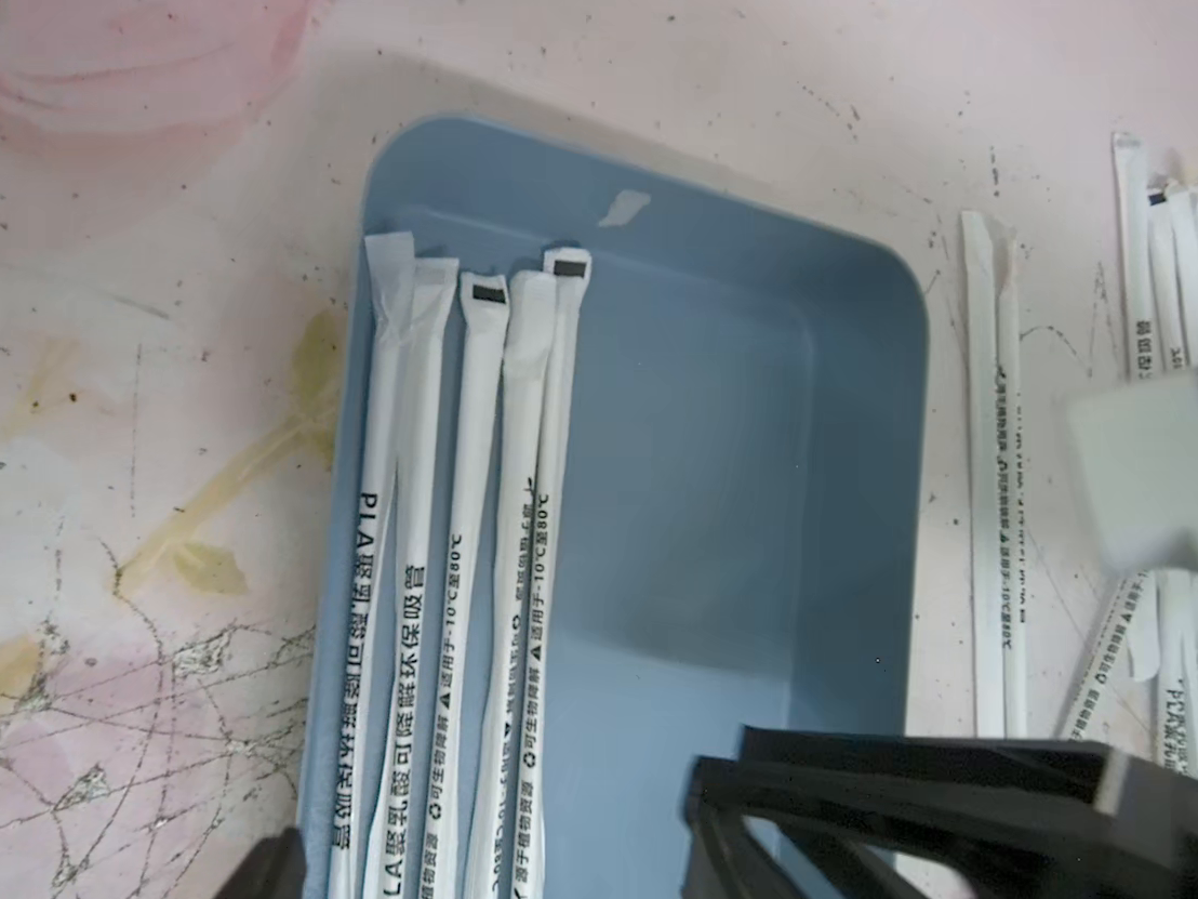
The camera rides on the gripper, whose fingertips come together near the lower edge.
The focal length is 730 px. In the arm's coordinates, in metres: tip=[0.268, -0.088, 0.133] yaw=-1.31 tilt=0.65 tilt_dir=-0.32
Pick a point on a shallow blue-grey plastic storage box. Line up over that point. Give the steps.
Shallow blue-grey plastic storage box: pixel (746, 408)
Spot straight below the gripper: (346, 693)
Error right in the picture: about 0.137 m
Error up in the picture: about 0.079 m
Picture right, in the arm's axes = (cos(yaw), sin(yaw)) = (cos(-1.31), sin(-1.31)) = (0.258, -0.966)
Picture up, in the arm's axes = (-sin(yaw), cos(yaw)) = (0.966, 0.258)
Move = error right * picture right + error up * picture up = 0.137 * (0.258, -0.966) + 0.079 * (0.966, 0.258) = (0.112, -0.112) m
New position = tip + move = (0.268, -0.088) + (0.112, -0.112) = (0.380, -0.200) m
Distance to move = sqrt(0.112^2 + (-0.112)^2) = 0.158 m
Lined up already (within 0.02 m)? 0.158 >= 0.02, so no
